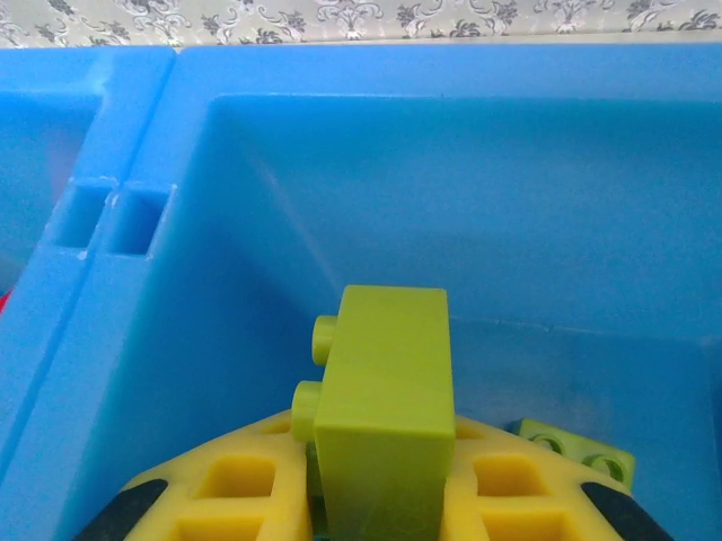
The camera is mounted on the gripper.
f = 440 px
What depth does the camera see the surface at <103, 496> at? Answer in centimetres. 6.8 cm
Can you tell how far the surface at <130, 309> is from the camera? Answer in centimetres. 7.5 cm
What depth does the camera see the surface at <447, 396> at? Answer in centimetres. 6.3 cm
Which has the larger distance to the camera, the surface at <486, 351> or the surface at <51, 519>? the surface at <486, 351>
